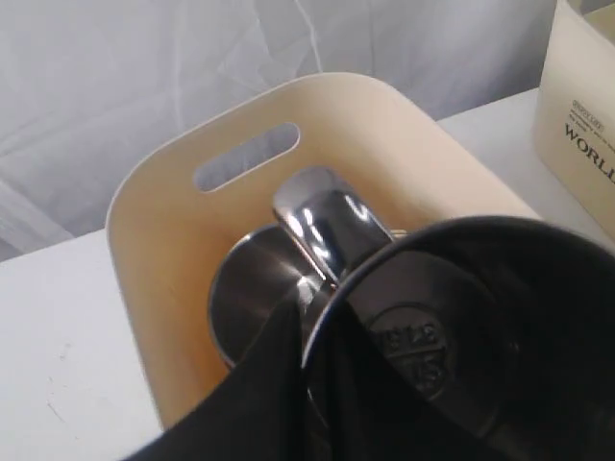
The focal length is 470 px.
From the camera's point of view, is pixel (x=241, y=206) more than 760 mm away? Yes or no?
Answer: no
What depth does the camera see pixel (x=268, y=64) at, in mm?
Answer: 424 mm
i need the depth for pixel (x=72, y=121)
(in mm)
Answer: 426 mm
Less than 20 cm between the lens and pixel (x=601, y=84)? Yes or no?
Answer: no
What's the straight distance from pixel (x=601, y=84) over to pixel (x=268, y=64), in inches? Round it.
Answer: 10 in
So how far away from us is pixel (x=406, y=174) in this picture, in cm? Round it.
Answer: 30 cm
